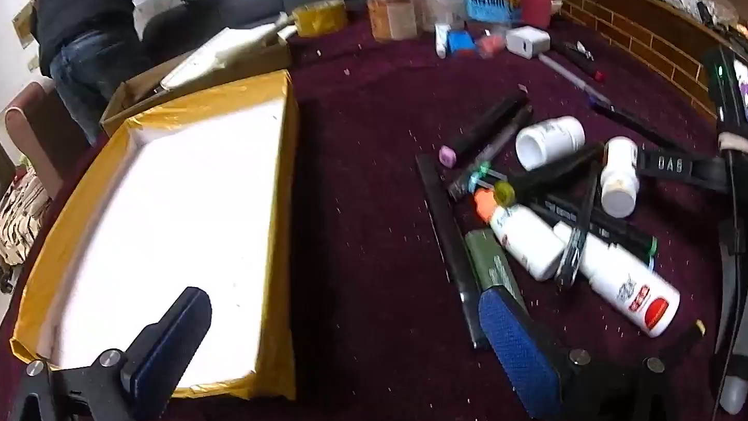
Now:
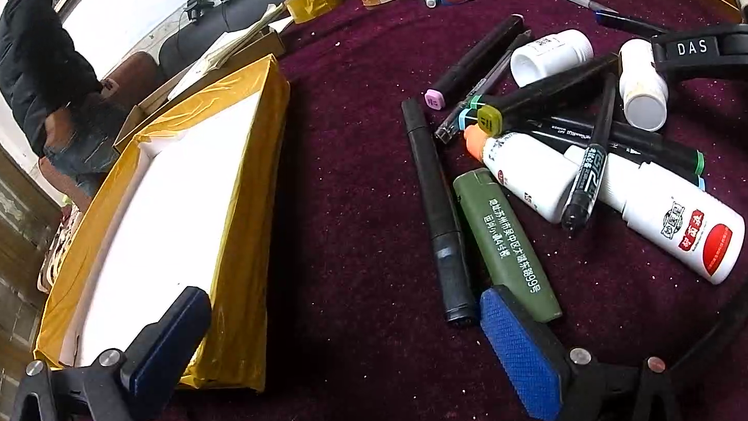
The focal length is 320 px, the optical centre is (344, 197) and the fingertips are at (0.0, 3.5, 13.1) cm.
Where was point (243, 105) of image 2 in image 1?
[251, 116]
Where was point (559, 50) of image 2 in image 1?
[560, 137]
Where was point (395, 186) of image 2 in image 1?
[410, 230]
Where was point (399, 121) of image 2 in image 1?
[413, 169]
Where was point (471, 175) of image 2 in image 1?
[480, 233]
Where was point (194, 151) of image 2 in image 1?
[194, 150]
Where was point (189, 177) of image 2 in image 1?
[187, 180]
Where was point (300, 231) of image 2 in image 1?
[317, 257]
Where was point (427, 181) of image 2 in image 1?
[447, 235]
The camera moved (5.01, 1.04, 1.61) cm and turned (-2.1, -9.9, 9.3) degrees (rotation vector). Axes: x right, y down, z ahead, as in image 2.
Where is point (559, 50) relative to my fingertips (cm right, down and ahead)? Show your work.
Match in image 1: (560, 137)
Lens distortion: noticeable, but triangulation still works here
Corrected for the turn = (560, 137) rotated by (2.1, 9.9, -9.3) degrees = (638, 70)
Disparity in x = 638 - 559 = 79 px
Pixels from centre = 638 - 344 = 294 px
Depth = (focal length * move right - pixels from centre * move ahead) / disparity = (320 * 5.01 - 294 * 1.61) / 79 = (1603.2 - 473.34) / 79 = 1129.86 / 79 = 14.3 cm
Right of the camera: about 12.7 cm
Down from the camera: about -8.7 cm
Offset = (right, down, depth) - fingertips = (12.7, -8.7, 14.3) - (0.0, 3.5, 13.1) = (12.7, -12.2, 1.2) cm
Between the fingers? no
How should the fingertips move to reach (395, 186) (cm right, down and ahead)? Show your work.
Match in image 1: (410, 230)
Lens distortion: small
Corrected for the turn = (410, 230) rotated by (2.1, 9.9, -9.3) degrees = (474, 203)
Disparity in x = 474 - 395 = 79 px
Pixels from centre = 474 - 344 = 130 px
Depth = (focal length * move right - pixels from centre * move ahead) / disparity = (320 * 5.01 - 130 * 1.61) / 79 = (1603.2 - 209.3) / 79 = 1393.9 / 79 = 17.6 cm
Right of the camera = (x - centre x) * depth / focal length = (395 - 344) * 17.6 / 320 = 2.8 cm
Down from the camera = (y - centre y) * depth / focal length = (186 - 197) * 17.6 / 320 = -0.6 cm
Offset = (right, down, depth) - fingertips = (2.8, -0.6, 17.6) - (0.0, 3.5, 13.1) = (2.8, -4.1, 4.5) cm
Between the fingers? no
